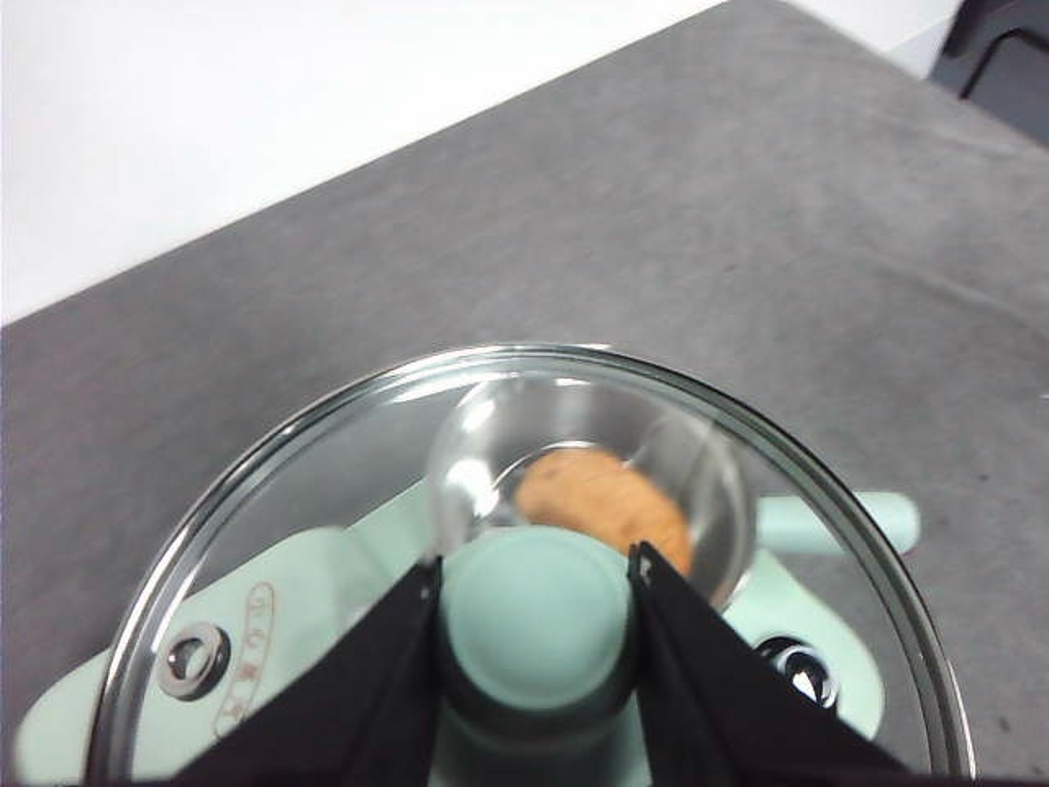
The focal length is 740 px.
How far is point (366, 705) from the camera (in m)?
0.08
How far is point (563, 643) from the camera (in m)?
0.10
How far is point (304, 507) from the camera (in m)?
0.16
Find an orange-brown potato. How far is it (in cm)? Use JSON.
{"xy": [605, 509], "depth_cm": 17.5}
